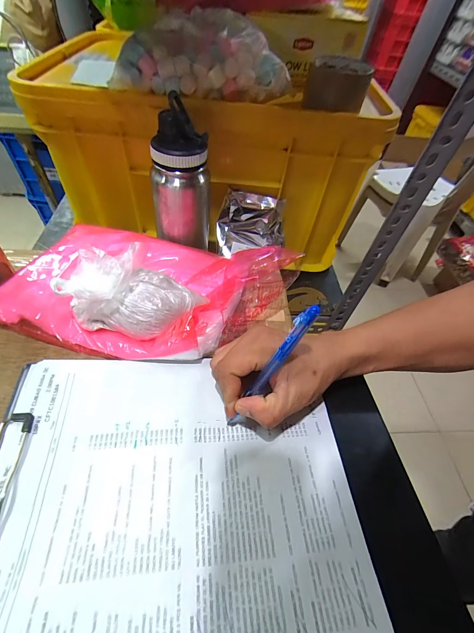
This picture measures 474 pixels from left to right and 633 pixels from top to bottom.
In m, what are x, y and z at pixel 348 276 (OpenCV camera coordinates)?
(0.659, -0.241, 1.757)

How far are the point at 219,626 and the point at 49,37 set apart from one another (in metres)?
1.488

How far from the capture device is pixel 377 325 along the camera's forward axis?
296 mm

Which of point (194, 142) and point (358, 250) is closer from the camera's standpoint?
point (194, 142)

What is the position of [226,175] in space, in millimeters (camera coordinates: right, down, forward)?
(-16, -215, 446)

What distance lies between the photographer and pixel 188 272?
0.367 meters

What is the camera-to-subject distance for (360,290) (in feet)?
1.619

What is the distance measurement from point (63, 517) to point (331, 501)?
0.665ft

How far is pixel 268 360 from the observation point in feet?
0.774

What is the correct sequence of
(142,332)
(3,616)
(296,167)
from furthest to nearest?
(296,167) → (142,332) → (3,616)

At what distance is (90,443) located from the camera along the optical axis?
0.790 feet

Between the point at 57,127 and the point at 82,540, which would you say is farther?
the point at 57,127

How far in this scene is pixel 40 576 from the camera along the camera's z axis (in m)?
0.186

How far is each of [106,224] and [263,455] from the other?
0.461 m

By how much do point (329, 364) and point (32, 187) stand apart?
5.518 ft

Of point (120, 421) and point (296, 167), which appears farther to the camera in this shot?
point (296, 167)

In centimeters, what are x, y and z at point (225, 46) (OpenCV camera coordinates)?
(-1.4, -32.0, 34.7)

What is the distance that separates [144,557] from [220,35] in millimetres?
522

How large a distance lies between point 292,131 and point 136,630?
0.492 m

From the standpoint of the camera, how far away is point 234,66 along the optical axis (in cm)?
35.2

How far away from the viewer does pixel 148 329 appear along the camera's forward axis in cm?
29.3

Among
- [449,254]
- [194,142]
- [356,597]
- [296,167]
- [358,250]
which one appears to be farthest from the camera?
[358,250]

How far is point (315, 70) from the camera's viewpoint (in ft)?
1.232
